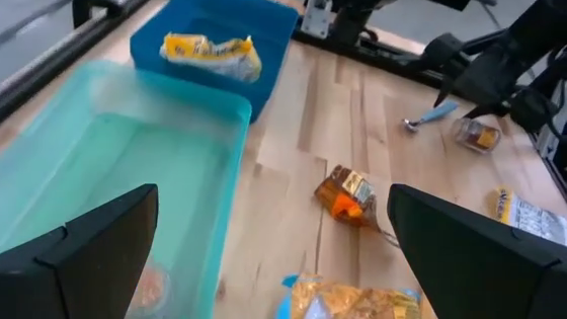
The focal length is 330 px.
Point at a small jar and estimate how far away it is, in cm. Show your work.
Location: (478, 136)
Edges: (469, 148), (480, 123)
Size in the image = sqrt((480 - 469)**2 + (148 - 123)**2) = 27 px
Real size ~ 4.1 cm
Depth = focal length * real size / size in the image = 330 * 4.1 / 27 = 50.1 cm
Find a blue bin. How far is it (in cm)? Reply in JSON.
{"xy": [213, 10], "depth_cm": 59.3}
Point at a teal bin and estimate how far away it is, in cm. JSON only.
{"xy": [127, 131], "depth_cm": 38.1}
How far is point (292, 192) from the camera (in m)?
0.376
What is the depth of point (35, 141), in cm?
29.5
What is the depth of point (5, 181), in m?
0.268
